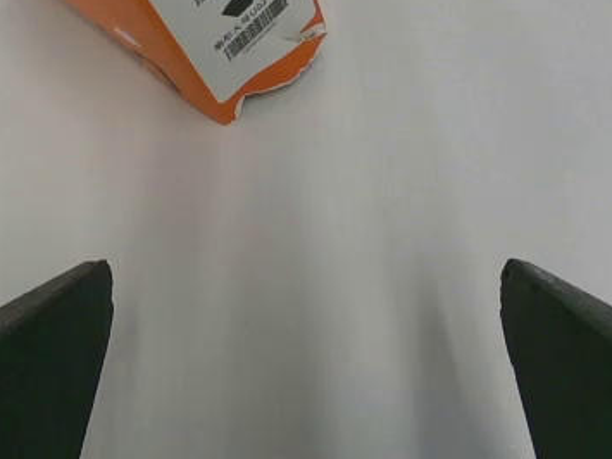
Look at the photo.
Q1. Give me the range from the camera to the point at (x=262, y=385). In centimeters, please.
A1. Estimated at 20.0 cm.

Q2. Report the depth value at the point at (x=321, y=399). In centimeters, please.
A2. I'd estimate 19.7 cm.

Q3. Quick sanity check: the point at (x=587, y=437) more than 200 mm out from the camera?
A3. No.

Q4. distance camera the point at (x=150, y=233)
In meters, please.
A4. Estimated at 0.224 m.

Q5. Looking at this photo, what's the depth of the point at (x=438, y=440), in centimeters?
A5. About 19.0 cm from the camera.

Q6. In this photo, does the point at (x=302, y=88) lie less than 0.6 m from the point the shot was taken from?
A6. Yes.

